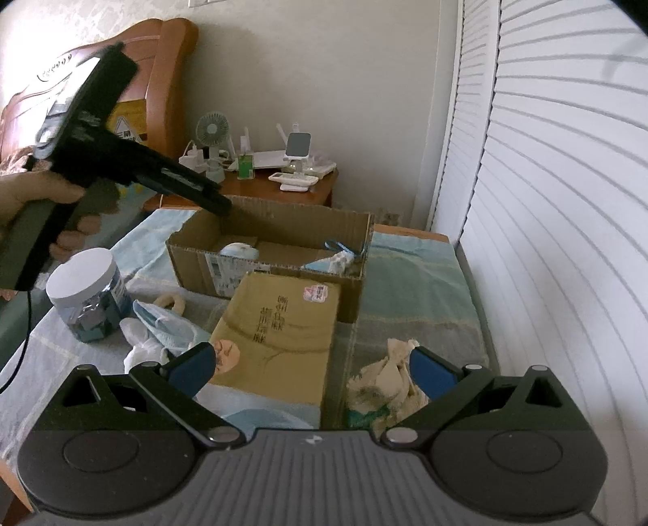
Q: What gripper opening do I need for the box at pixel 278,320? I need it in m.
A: Approx. 0.091 metres.
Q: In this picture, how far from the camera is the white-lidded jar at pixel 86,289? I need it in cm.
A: Approx. 24.8 centimetres.
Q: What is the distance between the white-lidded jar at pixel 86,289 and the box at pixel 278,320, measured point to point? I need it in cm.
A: Approx. 20.9 centimetres.
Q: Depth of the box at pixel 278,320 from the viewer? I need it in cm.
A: Approx. 23.7 centimetres.
